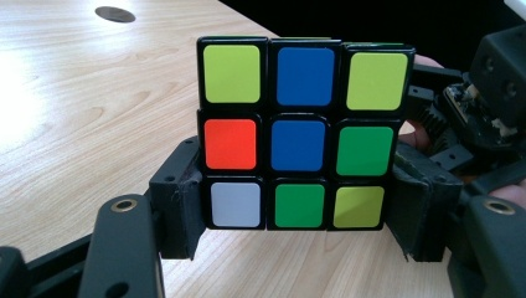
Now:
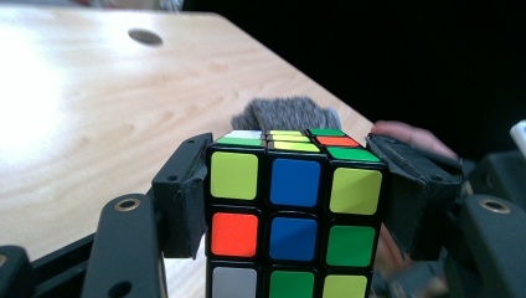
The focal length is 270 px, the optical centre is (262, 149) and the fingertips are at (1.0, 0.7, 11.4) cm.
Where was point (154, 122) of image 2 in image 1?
[127, 103]
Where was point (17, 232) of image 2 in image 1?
out of view
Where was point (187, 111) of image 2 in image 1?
[166, 88]
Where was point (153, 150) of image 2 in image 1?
[127, 133]
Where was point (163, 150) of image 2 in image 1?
[139, 132]
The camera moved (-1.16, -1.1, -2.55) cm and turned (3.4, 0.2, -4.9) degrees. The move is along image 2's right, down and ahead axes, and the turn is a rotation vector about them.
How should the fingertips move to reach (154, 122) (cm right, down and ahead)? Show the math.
In image 1: (127, 103)
Lens distortion: small
Without the rotation = (127, 103) rotated by (-3.4, -0.2, 4.9) degrees = (131, 108)
Disparity in x = 131 − 154 = -23 px
Pixels from centre = 131 − 262 = -131 px
Depth = (focal length × move right − pixels from centre × move ahead) ÷ disparity = (270 × (-1.16) − (-131) × (-2.55)) ÷ (-23) = (-313.2 − 334.05) ÷ (-23) = -647.25 ÷ (-23) = 28.1 cm
Right of the camera = (x − centre x) × depth ÷ focal length = (154 − 262) × 28.1 ÷ 270 = -11.2 cm
Down from the camera = (y − centre y) × depth ÷ focal length = (122 − 149) × 28.1 ÷ 270 = -2.8 cm
From the fingertips = (right, down, depth) − fingertips = (-11.2, -2.8, 28.1) − (1.0, 0.7, 11.4) = (-12.2, -3.5, 16.7) cm
Is that point where the fingertips would close? no
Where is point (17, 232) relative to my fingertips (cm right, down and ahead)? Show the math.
In image 1: out of view, so can't triangulate
Estimated depth ≈ 16.3 cm
Right of the camera = (x − centre x) × depth ÷ focal length = (17 − 262) × 16.3 ÷ 270 = -14.8 cm
Down from the camera = (y − centre y) × depth ÷ focal length = (232 − 149) × 16.3 ÷ 270 = 5.0 cm
From the fingertips = (right, down, depth) − fingertips = (-14.8, 5.0, 16.3) − (1.0, 0.7, 11.4) = (-15.8, 4.3, 4.9) cm
Is that point where the fingertips would close? no
